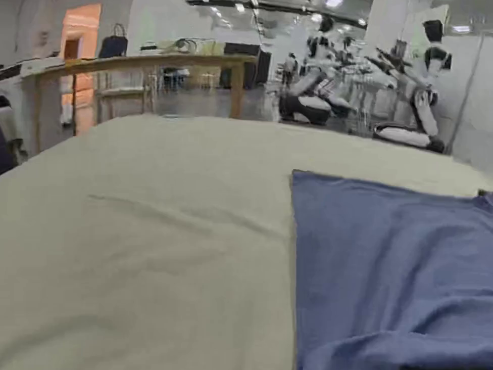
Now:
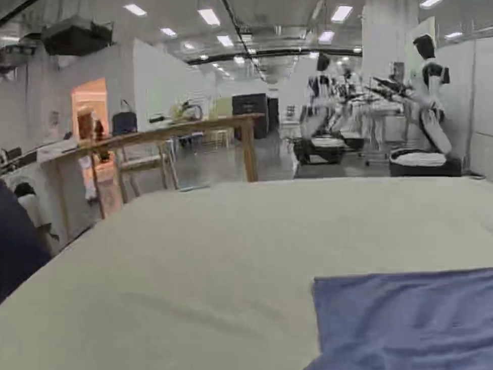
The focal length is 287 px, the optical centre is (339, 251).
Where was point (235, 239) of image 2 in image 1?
[215, 160]
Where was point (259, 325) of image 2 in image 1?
[235, 234]
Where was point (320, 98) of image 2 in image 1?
[315, 59]
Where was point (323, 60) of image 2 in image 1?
[326, 22]
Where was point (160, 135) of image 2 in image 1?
[150, 62]
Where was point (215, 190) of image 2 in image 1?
[197, 120]
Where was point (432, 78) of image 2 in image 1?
[434, 61]
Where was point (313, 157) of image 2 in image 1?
[297, 115]
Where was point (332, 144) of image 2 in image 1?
[318, 105]
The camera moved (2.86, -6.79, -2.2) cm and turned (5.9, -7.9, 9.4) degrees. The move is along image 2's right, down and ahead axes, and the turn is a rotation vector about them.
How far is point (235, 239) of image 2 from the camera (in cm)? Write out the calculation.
Match in image 1: (215, 160)
Lens distortion: too large to triangulate
Depth by eye: about 62.4 cm
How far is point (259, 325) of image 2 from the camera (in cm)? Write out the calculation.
Match in image 1: (235, 234)
Lens distortion: too large to triangulate
Depth by eye: about 36.8 cm
